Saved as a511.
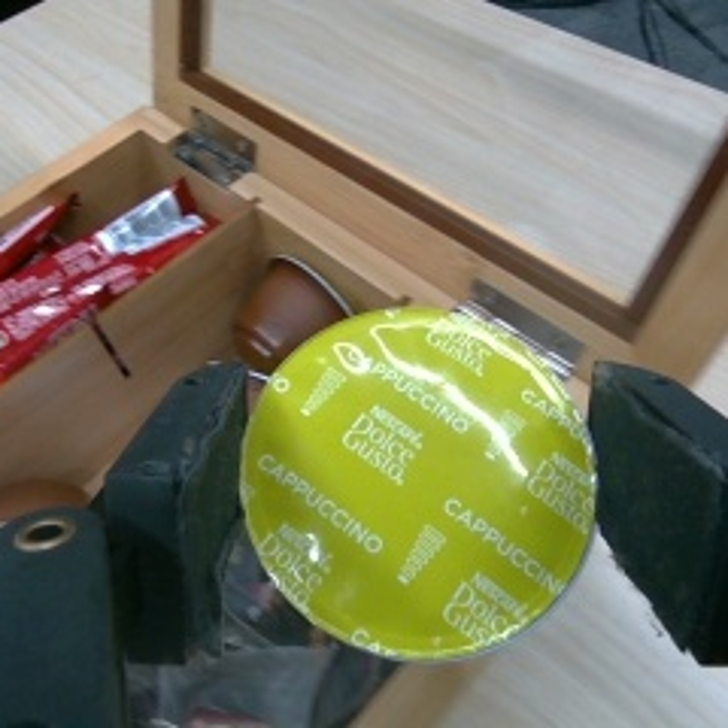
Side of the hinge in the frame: left.
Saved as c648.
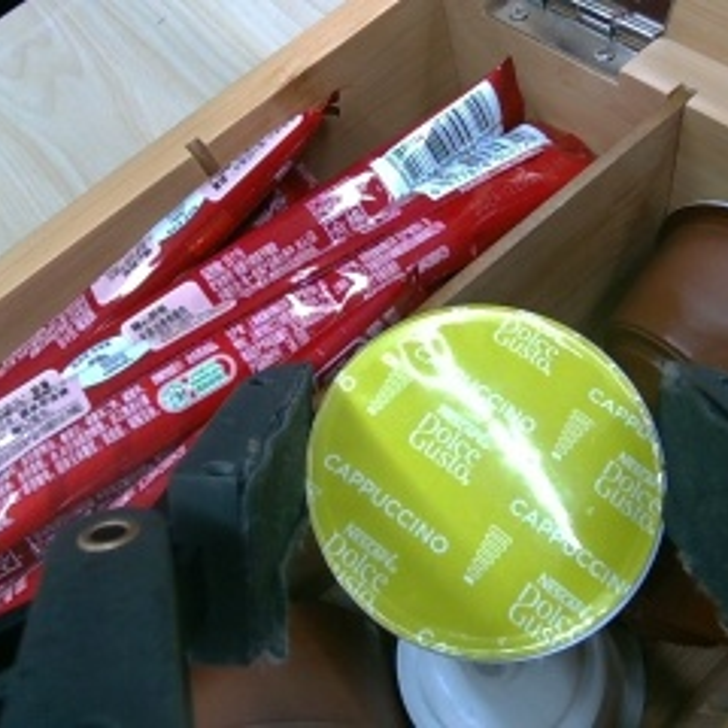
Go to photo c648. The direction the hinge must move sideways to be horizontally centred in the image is left.
